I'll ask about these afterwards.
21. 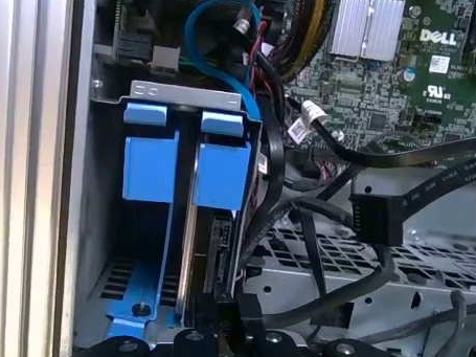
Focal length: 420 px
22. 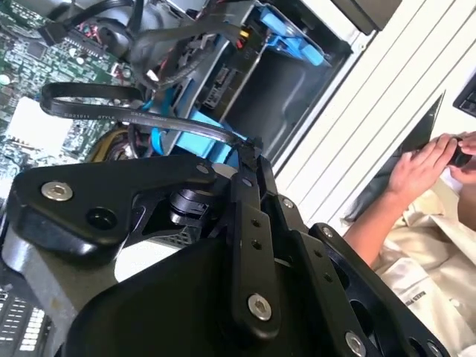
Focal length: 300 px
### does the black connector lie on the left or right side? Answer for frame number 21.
right

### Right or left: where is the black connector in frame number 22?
left

